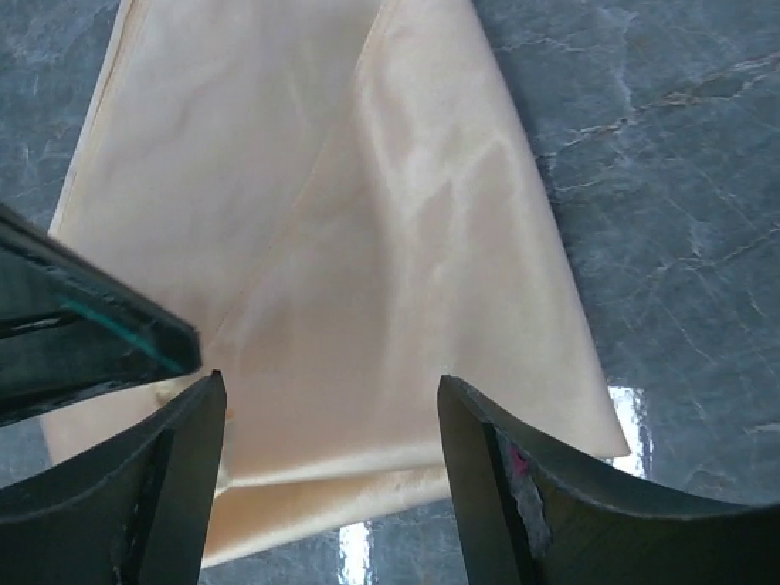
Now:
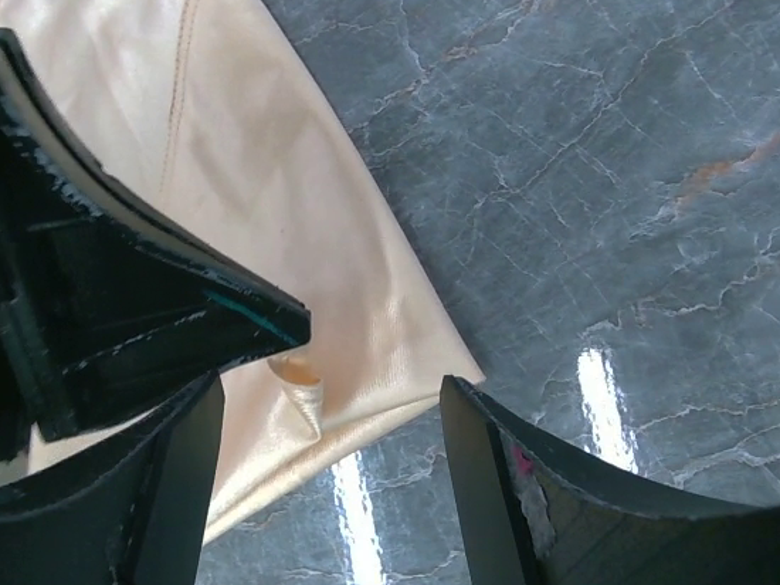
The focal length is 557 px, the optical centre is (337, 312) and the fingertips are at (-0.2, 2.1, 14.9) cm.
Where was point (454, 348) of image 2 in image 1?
[599, 411]
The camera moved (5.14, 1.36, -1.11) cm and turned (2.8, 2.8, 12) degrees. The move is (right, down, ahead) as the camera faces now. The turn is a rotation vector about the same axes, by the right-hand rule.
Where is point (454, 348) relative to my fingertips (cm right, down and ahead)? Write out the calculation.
Match in image 1: (599, 411)
Lens distortion: small
With the camera's turn undone = (599, 411) rotated by (-2.8, -2.8, -12) degrees = (586, 383)
Parallax in x = 586 - 454 = 132 px
Pixels from centre = 586 - 337 = 249 px
Depth = (focal length * move right - pixels from centre * move ahead) / parallax = (557 * 5.14 - 249 * (-1.11)) / 132 = (2862.98 - (-276.39)) / 132 = 3139.37 / 132 = 23.8 cm
Right of the camera = (x - centre x) * depth / focal length = (454 - 337) * 23.8 / 557 = 5.0 cm
Down from the camera = (y - centre y) * depth / focal length = (348 - 312) * 23.8 / 557 = 1.5 cm
Offset = (right, down, depth) - fingertips = (5.0, 1.5, 23.8) - (-0.2, 2.1, 14.9) = (5.2, -0.6, 8.9) cm
Between the fingers? no
